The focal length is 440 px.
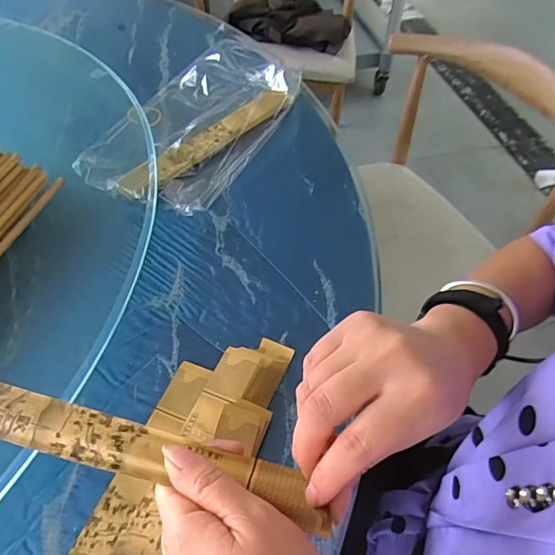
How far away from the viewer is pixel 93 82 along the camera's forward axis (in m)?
0.595

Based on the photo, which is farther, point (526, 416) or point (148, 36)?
point (148, 36)

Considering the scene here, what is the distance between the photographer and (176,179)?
49.8 centimetres

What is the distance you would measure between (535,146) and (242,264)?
1.791m

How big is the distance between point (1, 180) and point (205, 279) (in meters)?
0.220

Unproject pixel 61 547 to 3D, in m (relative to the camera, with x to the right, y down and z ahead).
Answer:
(-0.145, 0.182, 0.297)

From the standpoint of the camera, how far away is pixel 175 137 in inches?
21.88

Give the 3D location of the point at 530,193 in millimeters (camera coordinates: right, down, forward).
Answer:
(930, -307, 1610)

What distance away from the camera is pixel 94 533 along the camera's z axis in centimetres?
29.8

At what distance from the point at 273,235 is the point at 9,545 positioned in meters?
0.333

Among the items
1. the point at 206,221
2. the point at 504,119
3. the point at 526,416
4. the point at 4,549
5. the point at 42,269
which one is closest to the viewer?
the point at 526,416

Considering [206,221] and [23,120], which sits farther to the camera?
[23,120]

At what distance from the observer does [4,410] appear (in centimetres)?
24.0

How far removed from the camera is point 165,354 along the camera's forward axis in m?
0.384

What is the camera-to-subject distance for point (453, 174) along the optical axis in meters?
1.632

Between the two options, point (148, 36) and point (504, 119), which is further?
point (504, 119)

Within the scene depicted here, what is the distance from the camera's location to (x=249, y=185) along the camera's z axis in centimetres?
51.2

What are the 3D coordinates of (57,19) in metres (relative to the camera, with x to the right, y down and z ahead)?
(-0.375, -0.441, 0.779)

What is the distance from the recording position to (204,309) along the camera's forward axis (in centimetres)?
41.0

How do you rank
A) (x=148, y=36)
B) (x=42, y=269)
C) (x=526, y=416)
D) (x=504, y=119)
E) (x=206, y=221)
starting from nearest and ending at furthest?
(x=526, y=416) → (x=42, y=269) → (x=206, y=221) → (x=148, y=36) → (x=504, y=119)

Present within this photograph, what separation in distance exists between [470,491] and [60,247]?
0.419 meters

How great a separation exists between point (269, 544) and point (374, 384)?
0.084 m

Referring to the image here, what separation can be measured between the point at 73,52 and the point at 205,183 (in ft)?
1.062
